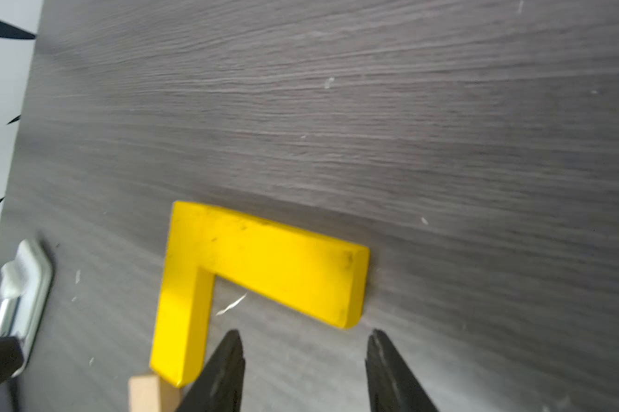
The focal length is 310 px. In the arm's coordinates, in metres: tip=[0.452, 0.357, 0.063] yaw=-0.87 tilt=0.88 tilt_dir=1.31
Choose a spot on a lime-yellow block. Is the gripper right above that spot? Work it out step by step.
Lime-yellow block: pixel (306, 269)
Spot straight below the gripper: (359, 322)
Offset right in the image ≈ -0.022 m
Offset up in the image ≈ 0.017 m
Image right, in the arm's axes = (cos(yaw), sin(yaw)) = (cos(-0.87), sin(-0.87)) = (0.645, -0.764)
Image up, in the arm's axes = (-sin(yaw), cos(yaw)) = (0.764, 0.645)
Move = offset right × image right + offset up × image up = -0.022 × (0.645, -0.764) + 0.017 × (0.764, 0.645) = (-0.001, 0.028) m
Goal = tip + move = (0.452, 0.357) + (-0.001, 0.028) = (0.451, 0.385) m
Length of the move = √((-0.001)² + 0.028²) = 0.028 m
Lined up (within 0.02 m)? 0.028 ≥ 0.02, so no
